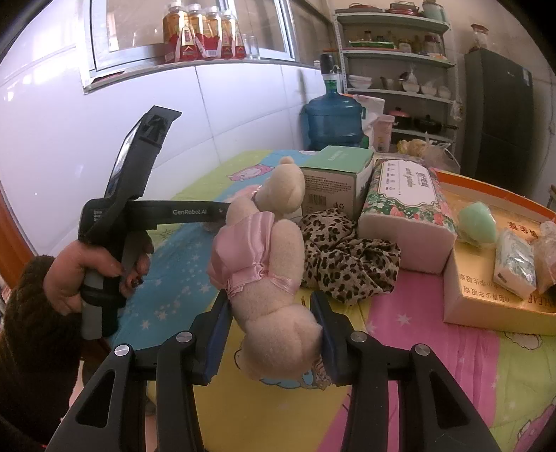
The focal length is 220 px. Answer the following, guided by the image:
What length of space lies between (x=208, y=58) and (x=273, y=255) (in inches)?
20.85

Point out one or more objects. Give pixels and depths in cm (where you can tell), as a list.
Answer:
- orange-rimmed box [490,308]
- tissue pack [405,209]: 14.8 cm

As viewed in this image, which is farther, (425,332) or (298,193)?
(298,193)

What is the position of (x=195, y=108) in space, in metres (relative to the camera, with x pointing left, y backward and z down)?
(0.180, -0.410, -0.263)

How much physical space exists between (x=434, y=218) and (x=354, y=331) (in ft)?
0.383

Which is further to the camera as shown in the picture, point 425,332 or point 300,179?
point 300,179

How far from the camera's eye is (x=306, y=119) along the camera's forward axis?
37.39 inches

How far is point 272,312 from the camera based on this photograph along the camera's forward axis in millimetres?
91

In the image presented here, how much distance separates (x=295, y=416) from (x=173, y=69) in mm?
547

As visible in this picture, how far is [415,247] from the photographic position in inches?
5.91

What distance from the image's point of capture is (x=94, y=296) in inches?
5.11

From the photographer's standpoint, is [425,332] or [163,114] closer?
[425,332]

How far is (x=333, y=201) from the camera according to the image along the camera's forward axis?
8.54 inches

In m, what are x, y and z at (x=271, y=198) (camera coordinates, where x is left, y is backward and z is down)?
(0.006, -0.209, -0.027)

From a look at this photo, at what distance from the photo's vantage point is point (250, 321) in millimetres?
91

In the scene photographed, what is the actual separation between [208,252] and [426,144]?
3.855 feet

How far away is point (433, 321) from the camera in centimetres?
12.4

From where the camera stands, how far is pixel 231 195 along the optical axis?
0.346 meters
